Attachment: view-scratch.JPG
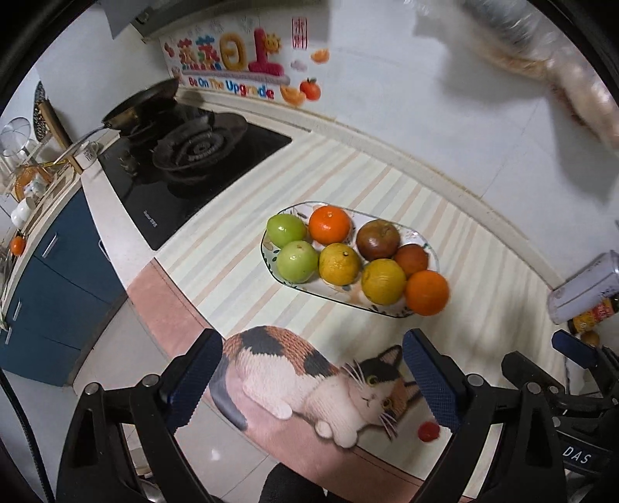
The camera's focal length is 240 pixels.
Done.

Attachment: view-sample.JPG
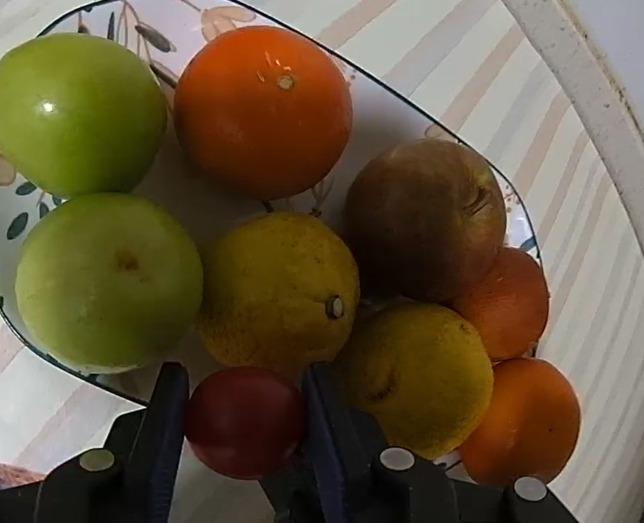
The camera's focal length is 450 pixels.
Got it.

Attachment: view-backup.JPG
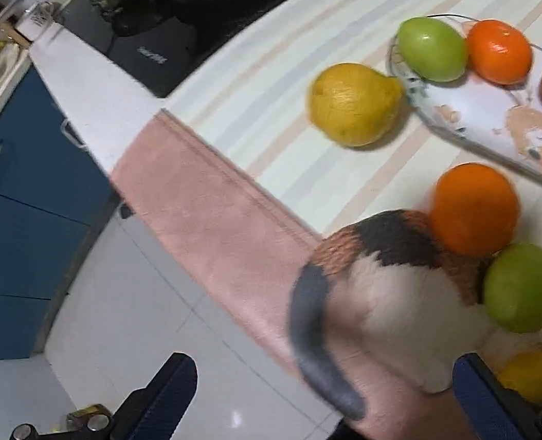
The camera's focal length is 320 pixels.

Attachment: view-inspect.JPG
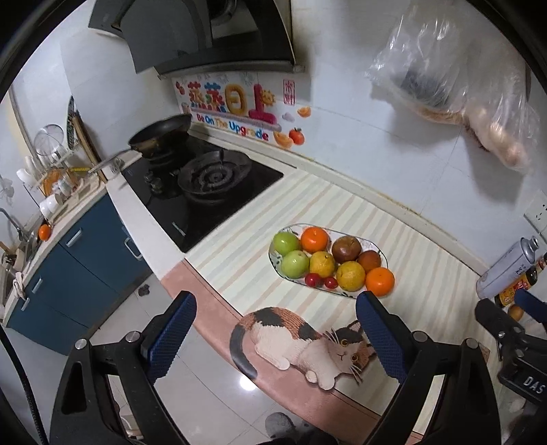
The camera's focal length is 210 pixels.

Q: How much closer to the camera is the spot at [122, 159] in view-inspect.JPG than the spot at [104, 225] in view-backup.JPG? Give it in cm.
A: 42 centimeters
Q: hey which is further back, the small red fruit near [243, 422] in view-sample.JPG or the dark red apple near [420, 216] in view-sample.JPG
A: The dark red apple
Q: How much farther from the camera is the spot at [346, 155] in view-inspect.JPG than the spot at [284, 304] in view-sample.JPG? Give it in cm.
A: 43 centimeters
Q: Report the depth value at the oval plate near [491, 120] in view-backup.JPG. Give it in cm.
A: 21 centimeters
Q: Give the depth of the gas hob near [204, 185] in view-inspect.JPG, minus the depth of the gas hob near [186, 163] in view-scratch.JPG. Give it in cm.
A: 18 centimeters
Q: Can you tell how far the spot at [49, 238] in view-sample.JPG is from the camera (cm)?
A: 10 centimeters
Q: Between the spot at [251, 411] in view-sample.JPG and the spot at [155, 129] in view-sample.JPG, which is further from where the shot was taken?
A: The spot at [155, 129] in view-sample.JPG
